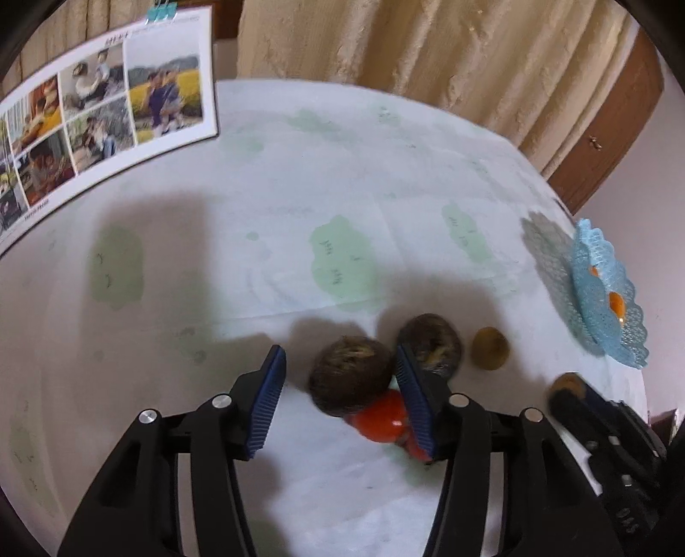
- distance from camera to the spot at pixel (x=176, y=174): 17.3 cm
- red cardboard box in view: false
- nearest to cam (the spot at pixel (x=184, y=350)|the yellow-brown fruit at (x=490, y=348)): the spot at pixel (x=184, y=350)
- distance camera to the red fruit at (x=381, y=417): 10.1 cm
